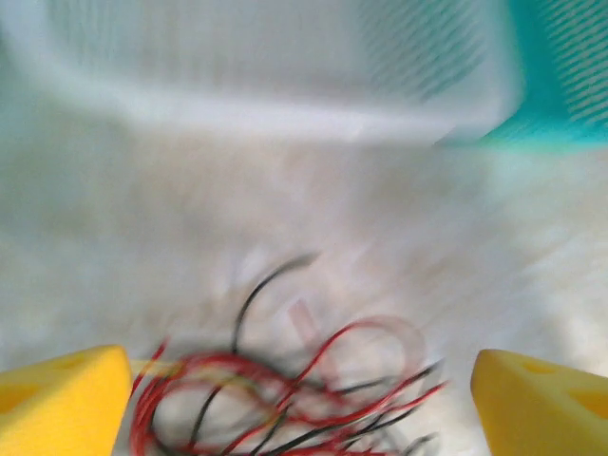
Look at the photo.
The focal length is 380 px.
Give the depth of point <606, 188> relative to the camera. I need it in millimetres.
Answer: 434
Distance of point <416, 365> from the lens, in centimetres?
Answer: 28.8
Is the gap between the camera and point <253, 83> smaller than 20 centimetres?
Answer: No.
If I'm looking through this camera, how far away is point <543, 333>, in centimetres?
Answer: 34.4
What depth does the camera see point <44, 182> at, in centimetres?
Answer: 22.5
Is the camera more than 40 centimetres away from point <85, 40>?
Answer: No.
